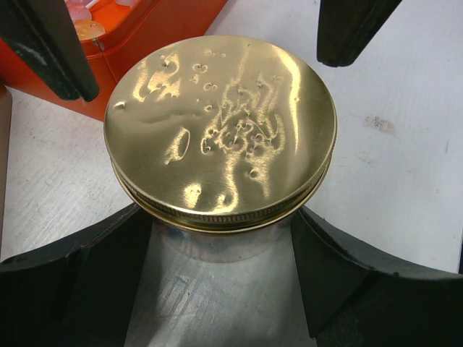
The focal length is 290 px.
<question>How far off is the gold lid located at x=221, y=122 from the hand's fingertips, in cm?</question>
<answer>6.3 cm</answer>
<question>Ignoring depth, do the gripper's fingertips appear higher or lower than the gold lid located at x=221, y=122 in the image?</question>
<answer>lower</answer>
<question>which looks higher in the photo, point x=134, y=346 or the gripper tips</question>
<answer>the gripper tips</answer>
